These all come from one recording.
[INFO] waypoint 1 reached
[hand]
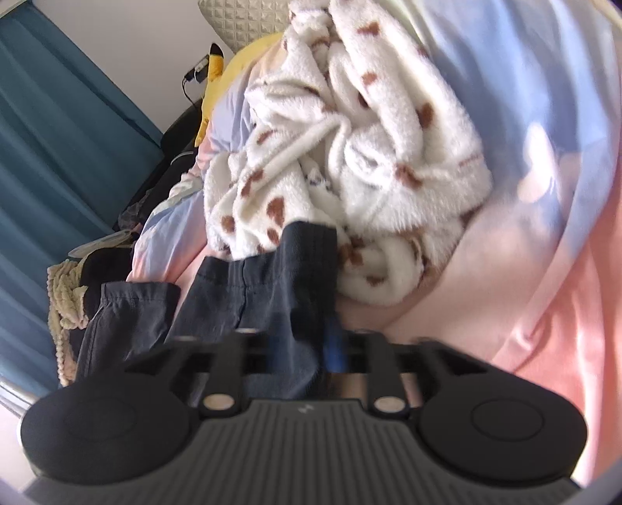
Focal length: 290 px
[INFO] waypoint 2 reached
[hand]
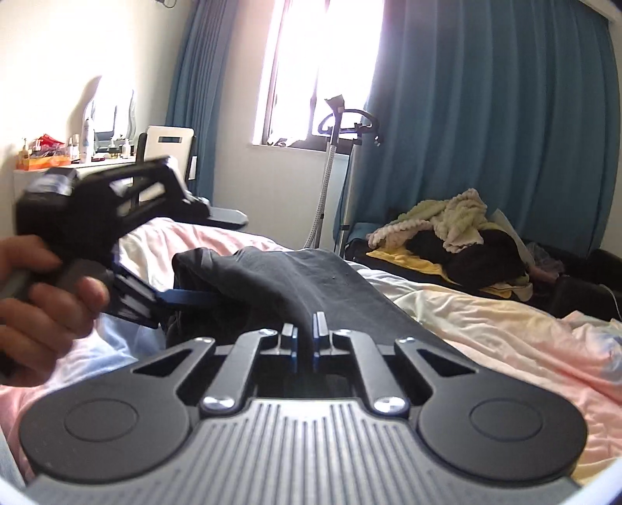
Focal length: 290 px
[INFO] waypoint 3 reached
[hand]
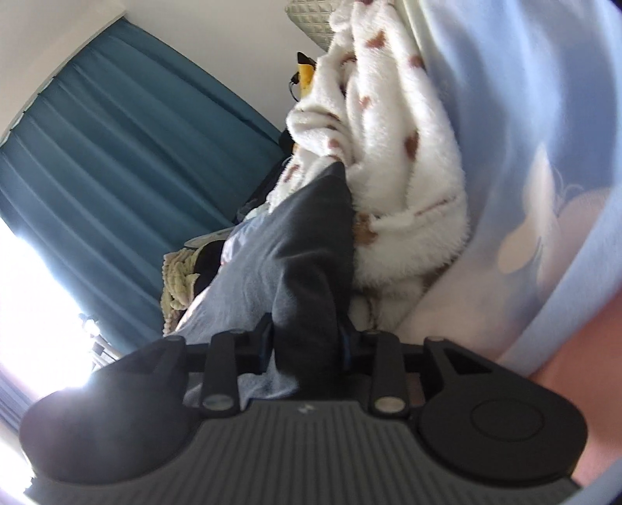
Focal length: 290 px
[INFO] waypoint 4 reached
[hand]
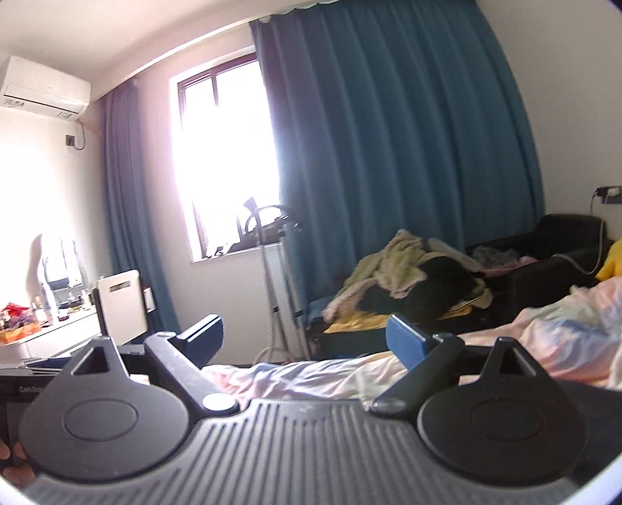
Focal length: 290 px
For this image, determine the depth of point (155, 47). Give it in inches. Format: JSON {"result_in": 59.5}
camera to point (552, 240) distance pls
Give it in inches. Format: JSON {"result_in": 47.5}
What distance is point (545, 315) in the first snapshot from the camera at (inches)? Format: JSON {"result_in": 4.0}
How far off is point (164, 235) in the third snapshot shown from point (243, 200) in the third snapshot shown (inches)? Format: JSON {"result_in": 20.5}
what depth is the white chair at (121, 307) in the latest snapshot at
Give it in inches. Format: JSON {"result_in": 46.8}
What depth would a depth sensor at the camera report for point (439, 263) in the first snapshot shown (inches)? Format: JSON {"result_in": 5.9}
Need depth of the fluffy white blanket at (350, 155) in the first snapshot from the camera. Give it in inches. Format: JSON {"result_in": 7.4}
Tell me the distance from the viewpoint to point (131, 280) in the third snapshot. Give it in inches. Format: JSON {"result_in": 57.6}
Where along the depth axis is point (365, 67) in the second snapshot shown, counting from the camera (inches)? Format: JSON {"result_in": 57.2}
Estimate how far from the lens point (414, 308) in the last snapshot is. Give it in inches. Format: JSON {"result_in": 42.9}
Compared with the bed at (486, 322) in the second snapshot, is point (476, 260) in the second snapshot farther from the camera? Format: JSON {"result": true}
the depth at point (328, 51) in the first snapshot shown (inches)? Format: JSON {"result_in": 9.4}
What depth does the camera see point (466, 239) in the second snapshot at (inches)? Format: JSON {"result_in": 40.9}
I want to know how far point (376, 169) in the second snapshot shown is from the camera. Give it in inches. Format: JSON {"result_in": 57.8}
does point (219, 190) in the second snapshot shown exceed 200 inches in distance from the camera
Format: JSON {"result": false}
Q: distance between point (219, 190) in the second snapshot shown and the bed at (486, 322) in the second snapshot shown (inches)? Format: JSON {"result_in": 71.9}
